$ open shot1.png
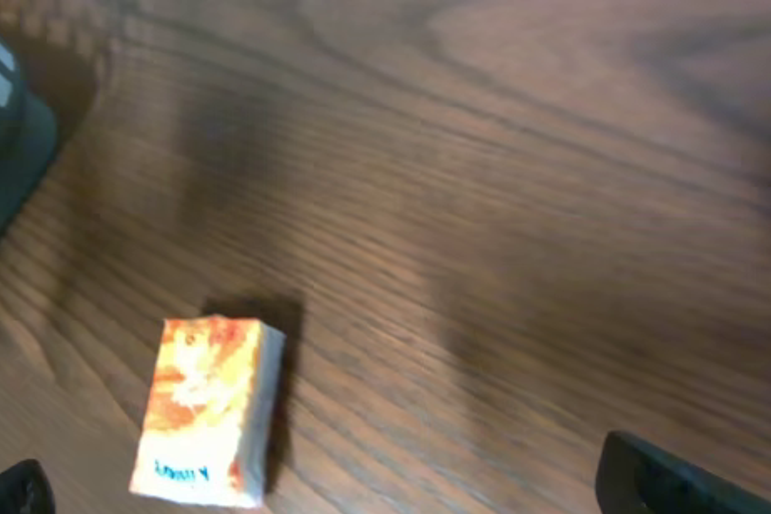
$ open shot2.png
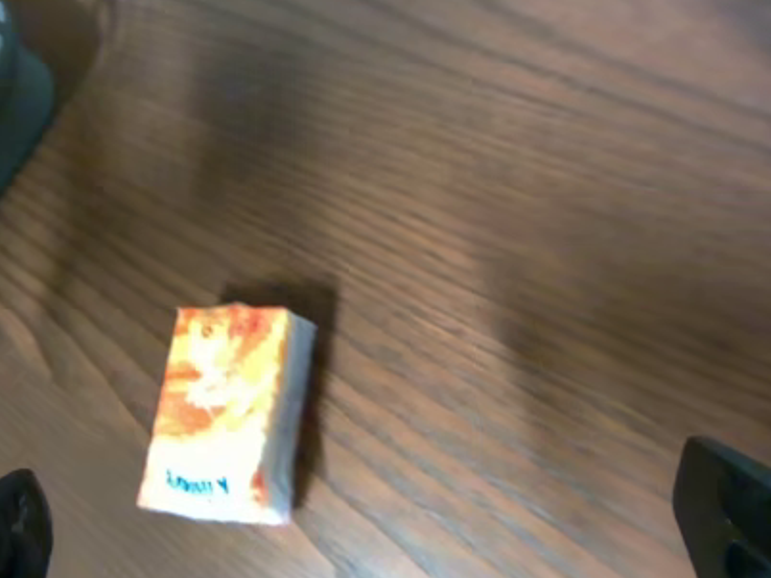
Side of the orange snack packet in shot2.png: left.
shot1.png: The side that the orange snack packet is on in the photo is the left.
